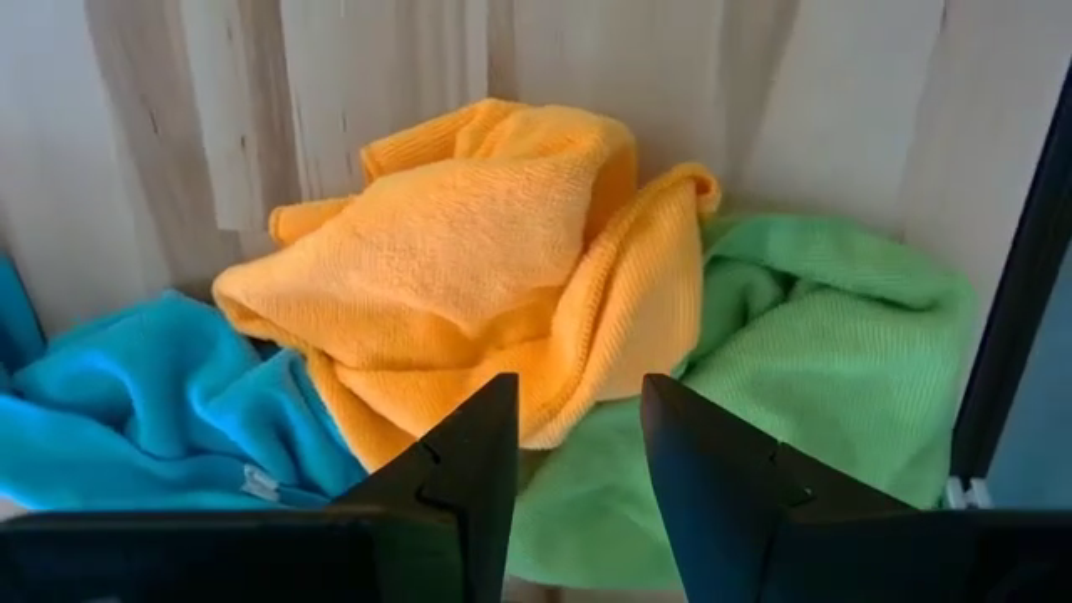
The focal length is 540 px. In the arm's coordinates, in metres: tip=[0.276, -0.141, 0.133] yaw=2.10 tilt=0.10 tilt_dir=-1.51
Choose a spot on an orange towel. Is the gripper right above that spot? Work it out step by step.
Orange towel: at (499, 265)
Spot straight below the gripper: (592, 282)
Offset right in the image ≈ -0.034 m
Offset up in the image ≈ 0.006 m
Image right, in the arm's axes = (cos(yaw), sin(yaw)) = (cos(2.10), sin(2.10)) = (-0.505, 0.863)
Image up, in the arm's axes = (-sin(yaw), cos(yaw)) = (-0.863, -0.505)
Move = offset right · image right + offset up · image up = -0.034 · (-0.505, 0.863) + 0.006 · (-0.863, -0.505) = (0.012, -0.032) m
New position = tip + move = (0.276, -0.141) + (0.012, -0.032) = (0.288, -0.173) m
Distance to move = √(0.012² + (-0.032)²) = 0.034 m
Lined up (within 0.02 m)? 0.034 ≥ 0.02, so no
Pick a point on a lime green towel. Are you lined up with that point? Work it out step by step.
Lime green towel: at (828, 357)
Spot straight below the gripper: (592, 282)
Offset right in the image ≈ 0.094 m
Offset up in the image ≈ -0.033 m
Image right, in the arm's axes = (cos(yaw), sin(yaw)) = (cos(2.10), sin(2.10)) = (-0.505, 0.863)
Image up, in the arm's axes = (-sin(yaw), cos(yaw)) = (-0.863, -0.505)
Move = offset right · image right + offset up · image up = 0.094 · (-0.505, 0.863) + (-0.033) · (-0.863, -0.505) = (-0.019, 0.098) m
New position = tip + move = (0.276, -0.141) + (-0.019, 0.098) = (0.257, -0.043) m
Distance to move = √((-0.019)² + 0.098²) = 0.100 m
Lined up (within 0.02 m)? 0.100 ≥ 0.02, so no
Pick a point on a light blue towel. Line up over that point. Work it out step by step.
Light blue towel: at (158, 421)
Spot straight below the gripper: (592, 282)
Offset right in the image ≈ -0.207 m
Offset up in the image ≈ -0.079 m
Image right, in the arm's axes = (cos(yaw), sin(yaw)) = (cos(2.10), sin(2.10)) = (-0.505, 0.863)
Image up, in the arm's axes = (-sin(yaw), cos(yaw)) = (-0.863, -0.505)
Move = offset right · image right + offset up · image up = -0.207 · (-0.505, 0.863) + (-0.079) · (-0.863, -0.505) = (0.173, -0.139) m
New position = tip + move = (0.276, -0.141) + (0.173, -0.139) = (0.449, -0.280) m
Distance to move = √(0.173² + (-0.139)²) = 0.222 m
Lined up before the move (within 0.02 m)? 0.222 ≥ 0.02, so no
